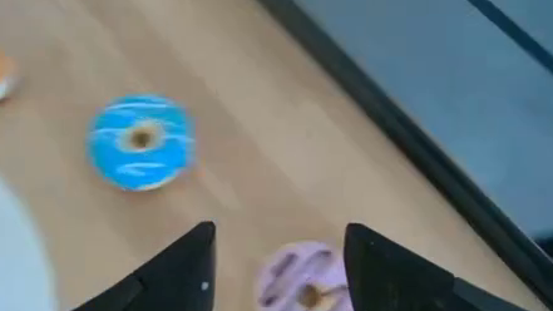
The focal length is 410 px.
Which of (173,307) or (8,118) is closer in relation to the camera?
(173,307)

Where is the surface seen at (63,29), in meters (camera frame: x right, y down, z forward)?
(-0.204, -0.121, 0.381)

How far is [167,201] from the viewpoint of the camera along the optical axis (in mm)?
335

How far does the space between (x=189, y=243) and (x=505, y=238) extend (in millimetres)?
349

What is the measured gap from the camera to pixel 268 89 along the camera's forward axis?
389 millimetres

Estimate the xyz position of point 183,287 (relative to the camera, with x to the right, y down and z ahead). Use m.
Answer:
(-0.016, 0.023, 0.070)

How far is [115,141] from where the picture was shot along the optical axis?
31.7cm

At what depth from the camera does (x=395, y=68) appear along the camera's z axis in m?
1.492

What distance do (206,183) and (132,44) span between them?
157 mm

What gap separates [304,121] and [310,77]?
0.156 ft

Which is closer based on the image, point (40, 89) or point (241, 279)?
point (241, 279)

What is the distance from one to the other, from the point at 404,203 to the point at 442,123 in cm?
117.8

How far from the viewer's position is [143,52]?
1.263 feet

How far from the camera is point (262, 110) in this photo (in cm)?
38.0

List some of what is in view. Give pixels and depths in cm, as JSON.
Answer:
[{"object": "pink donut", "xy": [302, 297], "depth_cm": 29.5}]

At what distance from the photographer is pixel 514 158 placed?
1.438 m

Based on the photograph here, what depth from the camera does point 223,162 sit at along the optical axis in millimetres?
356
